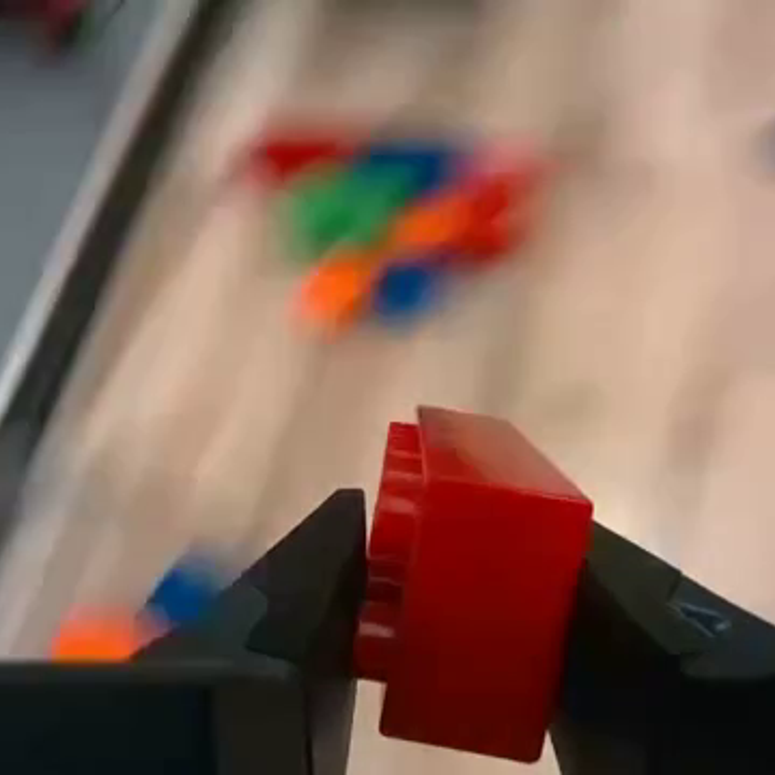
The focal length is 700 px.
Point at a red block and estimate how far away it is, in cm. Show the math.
Pixel: (472, 582)
Edges: (367, 564), (572, 602)
Span in pixels = sqrt((572 - 367)**2 + (602 - 564)**2) = 208 px
Real span ~ 2.5 cm
Distance = focal length * real span / span in pixels = 700 * 2.5 / 208 = 8.4 cm
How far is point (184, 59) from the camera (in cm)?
44.5
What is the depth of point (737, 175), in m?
0.406
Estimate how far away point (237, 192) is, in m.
0.431
